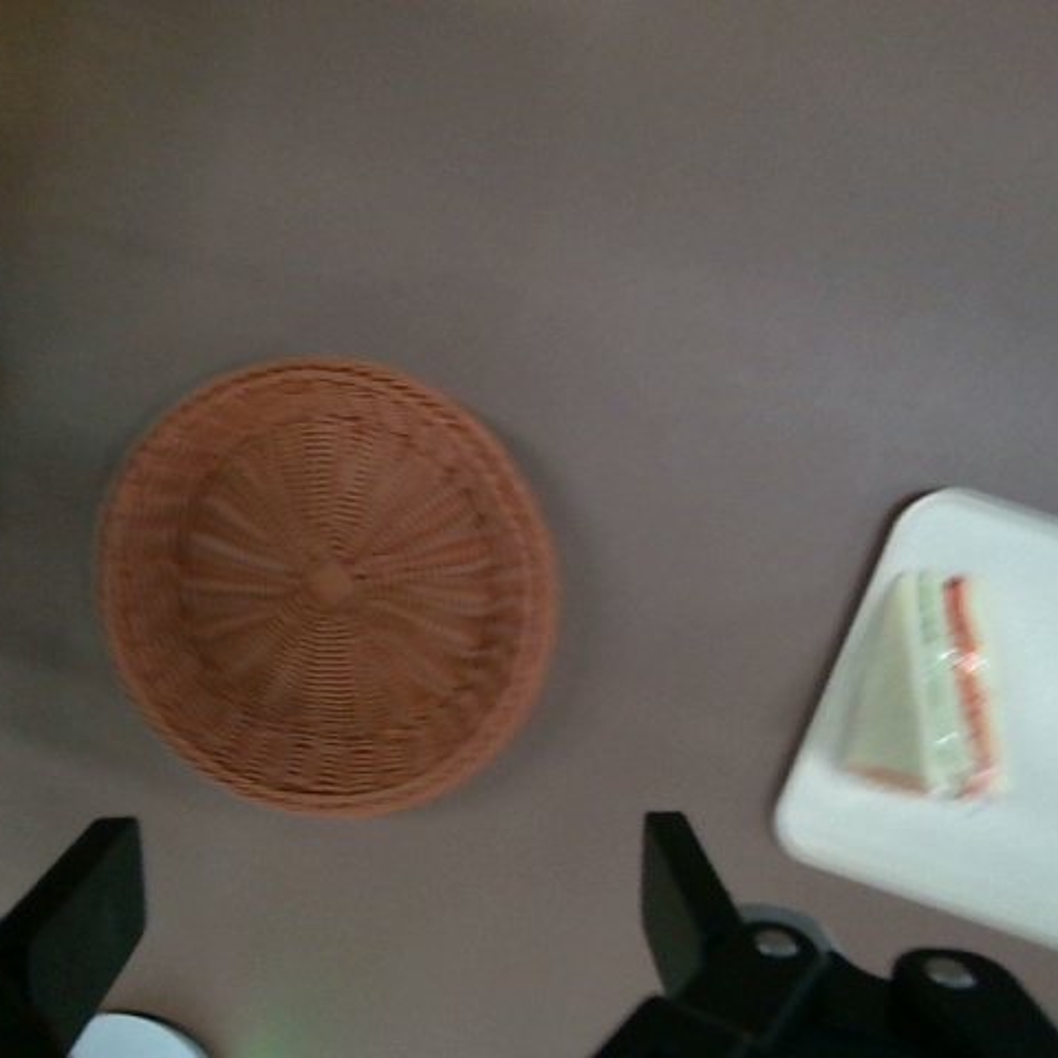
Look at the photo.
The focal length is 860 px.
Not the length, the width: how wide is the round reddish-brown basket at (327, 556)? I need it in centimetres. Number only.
29.7

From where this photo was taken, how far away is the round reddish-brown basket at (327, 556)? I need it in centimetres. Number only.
57.4

